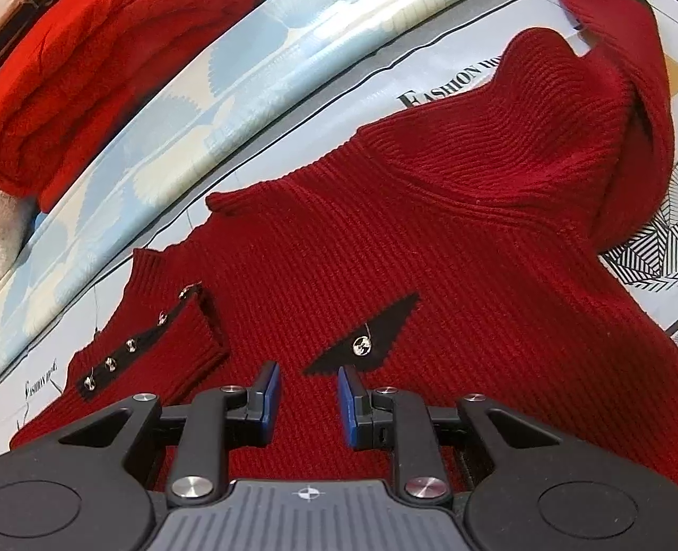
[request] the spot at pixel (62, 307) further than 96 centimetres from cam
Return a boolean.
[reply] false
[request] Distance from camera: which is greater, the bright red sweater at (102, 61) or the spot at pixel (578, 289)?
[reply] the bright red sweater at (102, 61)
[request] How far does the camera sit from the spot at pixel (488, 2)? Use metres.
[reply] 0.331 metres
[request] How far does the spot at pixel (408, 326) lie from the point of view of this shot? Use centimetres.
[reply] 23.6 centimetres
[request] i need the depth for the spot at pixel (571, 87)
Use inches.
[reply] 8.0 inches
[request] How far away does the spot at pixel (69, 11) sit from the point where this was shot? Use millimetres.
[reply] 380 millimetres
